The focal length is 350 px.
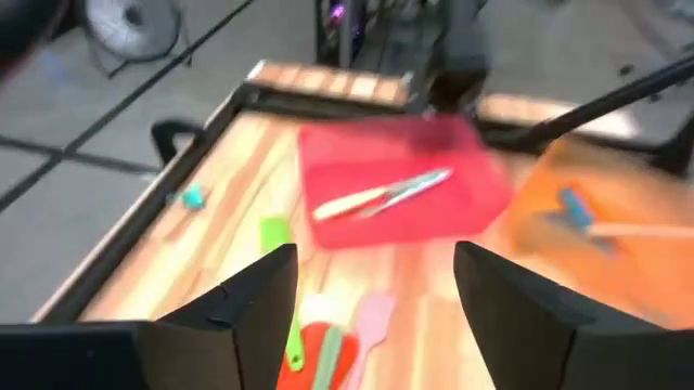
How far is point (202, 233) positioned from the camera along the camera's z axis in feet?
1.521

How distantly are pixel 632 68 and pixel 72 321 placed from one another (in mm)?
3457

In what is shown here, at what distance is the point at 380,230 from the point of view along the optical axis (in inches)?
18.61

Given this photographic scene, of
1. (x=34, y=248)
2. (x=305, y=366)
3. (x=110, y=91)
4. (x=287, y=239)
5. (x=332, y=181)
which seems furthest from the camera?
(x=110, y=91)

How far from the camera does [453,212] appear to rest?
494 mm

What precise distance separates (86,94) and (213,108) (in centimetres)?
85.9

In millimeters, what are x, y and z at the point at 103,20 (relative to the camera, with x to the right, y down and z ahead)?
(-1552, -1128, 2193)

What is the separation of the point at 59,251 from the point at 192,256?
4.606ft

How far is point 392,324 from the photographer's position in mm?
386

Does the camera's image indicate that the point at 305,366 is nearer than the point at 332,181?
Yes

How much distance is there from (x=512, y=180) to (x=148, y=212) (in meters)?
0.525

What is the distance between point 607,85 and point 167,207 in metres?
2.942

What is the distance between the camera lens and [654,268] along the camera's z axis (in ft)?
1.469

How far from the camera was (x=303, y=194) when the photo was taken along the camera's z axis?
1.701 ft

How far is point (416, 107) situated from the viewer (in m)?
0.605

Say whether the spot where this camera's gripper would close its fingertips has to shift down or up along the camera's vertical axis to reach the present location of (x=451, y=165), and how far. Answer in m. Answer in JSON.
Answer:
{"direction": "up", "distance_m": 0.071}

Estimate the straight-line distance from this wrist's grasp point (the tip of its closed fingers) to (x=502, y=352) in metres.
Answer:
0.042

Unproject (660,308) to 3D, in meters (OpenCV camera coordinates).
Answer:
(0.360, 0.127, 0.401)

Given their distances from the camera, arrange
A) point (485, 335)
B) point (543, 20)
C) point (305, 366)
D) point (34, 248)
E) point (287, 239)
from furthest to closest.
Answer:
point (543, 20), point (34, 248), point (287, 239), point (305, 366), point (485, 335)

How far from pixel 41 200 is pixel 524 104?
6.571ft

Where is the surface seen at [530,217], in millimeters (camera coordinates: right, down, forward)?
(246, 25, 473)

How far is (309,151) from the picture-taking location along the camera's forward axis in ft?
1.767

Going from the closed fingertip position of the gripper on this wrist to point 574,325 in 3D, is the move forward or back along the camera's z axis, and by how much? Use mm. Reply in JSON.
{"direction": "back", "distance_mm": 50}

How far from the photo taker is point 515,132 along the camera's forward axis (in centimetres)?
58.8

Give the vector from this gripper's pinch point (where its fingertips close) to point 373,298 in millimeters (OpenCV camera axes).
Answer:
(18, 97, 297)

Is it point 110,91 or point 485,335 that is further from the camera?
point 110,91

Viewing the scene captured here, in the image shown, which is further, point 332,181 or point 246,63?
point 246,63
